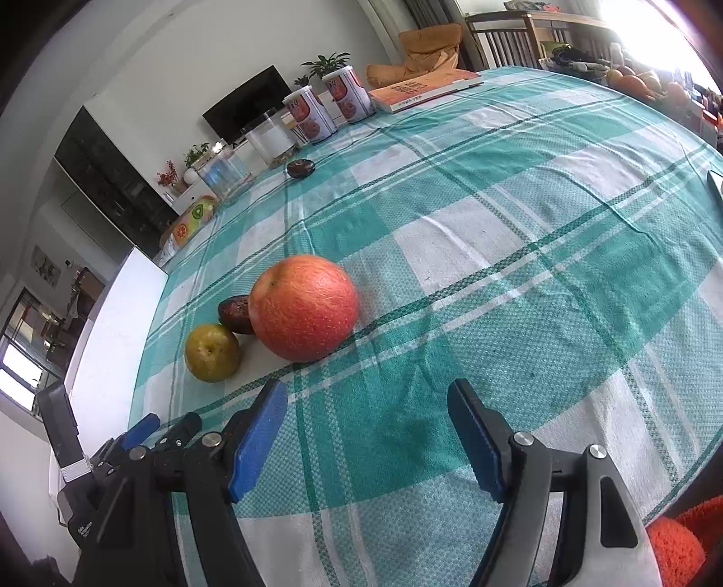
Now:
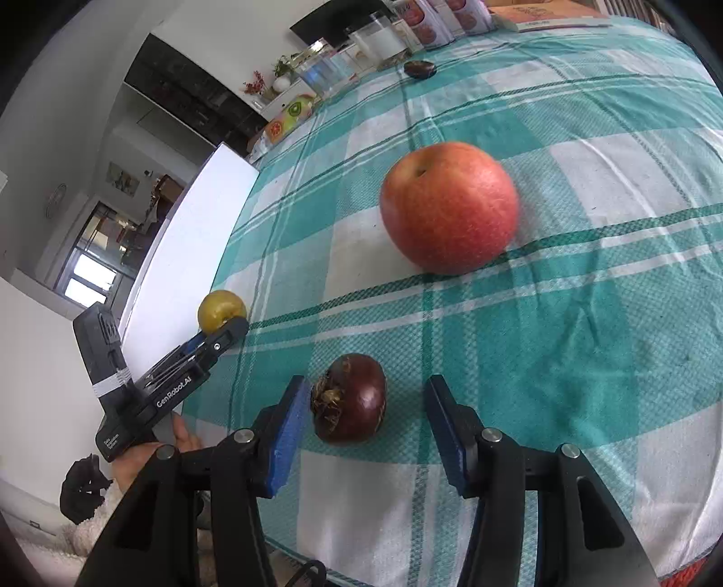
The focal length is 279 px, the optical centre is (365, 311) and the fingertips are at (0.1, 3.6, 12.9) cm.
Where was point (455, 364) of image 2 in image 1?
[322, 429]
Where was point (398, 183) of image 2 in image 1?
[258, 295]
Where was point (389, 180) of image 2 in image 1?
[253, 293]
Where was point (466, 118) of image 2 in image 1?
[330, 216]
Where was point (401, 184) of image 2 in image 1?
[259, 296]
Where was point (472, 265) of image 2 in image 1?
[322, 351]
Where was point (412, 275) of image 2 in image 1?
[285, 365]
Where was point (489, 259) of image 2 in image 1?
[336, 343]
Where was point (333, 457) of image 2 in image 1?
[250, 518]
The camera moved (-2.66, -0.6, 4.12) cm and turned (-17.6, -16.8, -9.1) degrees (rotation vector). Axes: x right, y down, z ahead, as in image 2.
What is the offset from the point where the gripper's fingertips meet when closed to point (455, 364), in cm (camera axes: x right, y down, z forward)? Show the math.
Match in image 1: (322, 429)
Lens distortion: too large to triangulate
Depth ≈ 12.2 cm
Right of the camera ≈ 4.1 cm
Down from the camera ≈ 2.5 cm
From the fingertips = (right, down, depth) - fingertips = (4.1, 2.5, 12.2) - (0.1, 3.6, 12.9) = (4.0, -1.1, -0.7) cm
Is that point where the fingertips would close? maybe
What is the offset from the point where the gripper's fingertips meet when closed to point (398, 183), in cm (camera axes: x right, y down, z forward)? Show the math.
Match in image 1: (258, 295)
Lens distortion: too large to triangulate
Depth ≈ 11.5 cm
Right of the camera ≈ 1.5 cm
Down from the camera ≈ -5.7 cm
From the fingertips = (right, down, depth) - fingertips = (1.5, -5.7, 11.5) - (0.1, 3.6, 12.9) = (1.4, -9.3, -1.4) cm
Is that point where the fingertips would close? no
